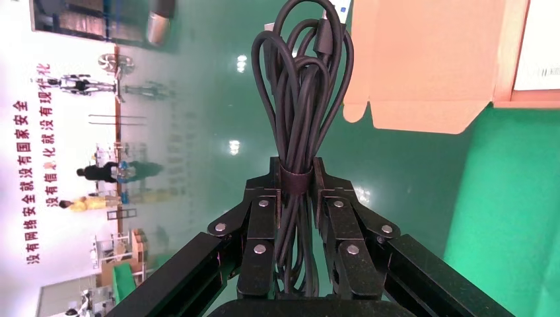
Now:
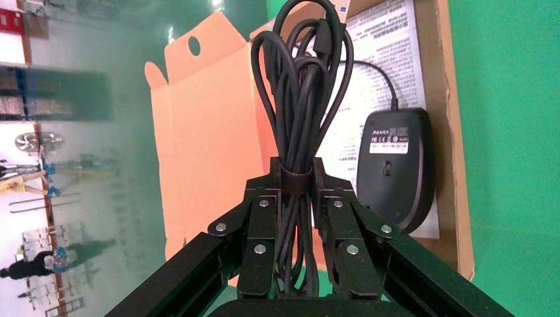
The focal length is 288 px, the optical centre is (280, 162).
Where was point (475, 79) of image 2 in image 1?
out of view
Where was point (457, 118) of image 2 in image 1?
out of view
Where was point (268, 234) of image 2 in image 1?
on the gripper
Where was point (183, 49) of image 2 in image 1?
out of view
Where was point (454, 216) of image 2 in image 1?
out of view
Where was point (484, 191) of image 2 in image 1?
out of view
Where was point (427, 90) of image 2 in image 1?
out of view
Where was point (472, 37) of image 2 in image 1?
out of view
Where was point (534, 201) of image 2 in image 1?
out of view
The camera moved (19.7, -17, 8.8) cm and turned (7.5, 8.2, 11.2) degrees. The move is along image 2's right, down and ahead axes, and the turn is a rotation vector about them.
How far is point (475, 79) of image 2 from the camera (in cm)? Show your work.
Match in image 1: out of view, so can't triangulate
Estimated depth: about 20.3 cm
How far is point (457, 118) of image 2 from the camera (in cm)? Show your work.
Match in image 1: out of view, so can't triangulate
Estimated depth: about 21.3 cm
